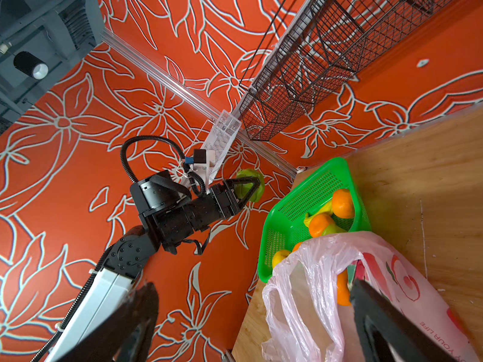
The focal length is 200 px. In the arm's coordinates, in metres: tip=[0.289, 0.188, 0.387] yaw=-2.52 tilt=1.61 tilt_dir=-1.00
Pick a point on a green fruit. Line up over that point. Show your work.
Green fruit: pixel (241, 189)
Where the gripper would land: below the image
Gap right in the image ≈ -0.110 m
Gap up in the image ≈ 0.324 m
Image right, in the arm's axes = (cos(yaw), sin(yaw)) = (cos(-2.52), sin(-2.52)) = (-0.813, -0.582)
Image up, in the arm's axes = (-sin(yaw), cos(yaw)) = (0.582, -0.813)
Move = gap right · image right + gap up · image up = -0.110 · (-0.813, -0.582) + 0.324 · (0.582, -0.813) = (0.278, -0.199) m
Target = tip + move = (0.289, 0.188) + (0.278, -0.199) = (0.567, -0.011) m
Distance to move = √(0.278² + (-0.199)²) = 0.342 m
Lined up before moving (within 0.02 m)? 0.342 ≥ 0.02, so no
